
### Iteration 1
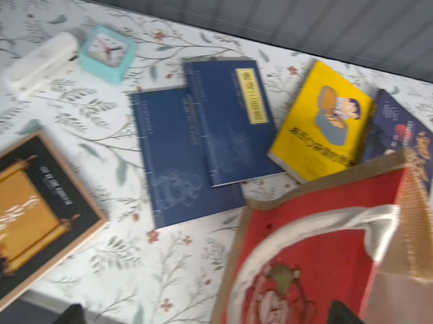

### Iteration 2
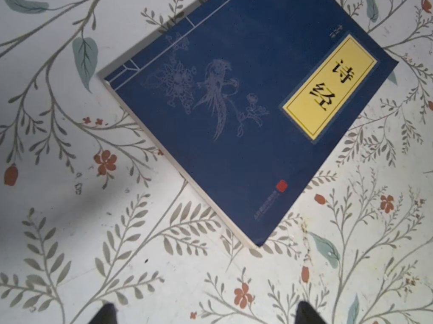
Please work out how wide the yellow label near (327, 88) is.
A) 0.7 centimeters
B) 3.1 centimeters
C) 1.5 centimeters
B
